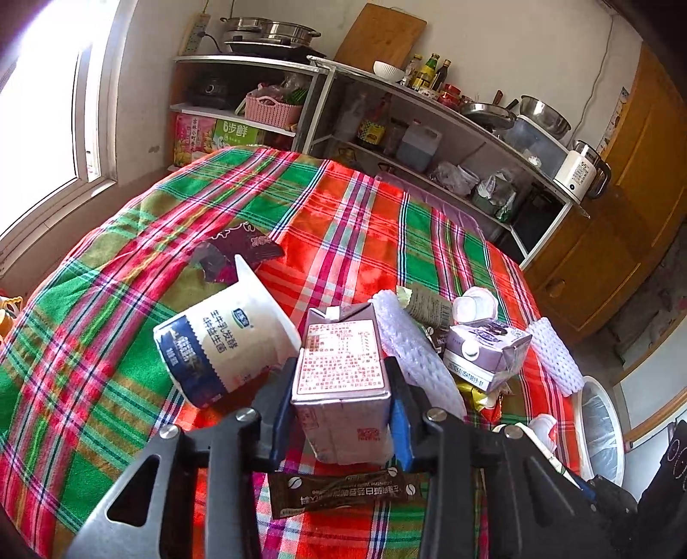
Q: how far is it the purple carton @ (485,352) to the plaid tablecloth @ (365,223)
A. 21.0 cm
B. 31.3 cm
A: A
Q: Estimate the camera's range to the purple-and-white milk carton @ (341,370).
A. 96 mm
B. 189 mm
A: A
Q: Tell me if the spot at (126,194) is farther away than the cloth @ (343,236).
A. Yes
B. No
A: A
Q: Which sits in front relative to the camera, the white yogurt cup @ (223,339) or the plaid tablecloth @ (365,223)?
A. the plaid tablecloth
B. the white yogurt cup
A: B
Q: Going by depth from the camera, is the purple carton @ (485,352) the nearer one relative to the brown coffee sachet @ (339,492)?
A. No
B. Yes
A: A
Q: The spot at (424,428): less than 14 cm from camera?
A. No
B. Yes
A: B
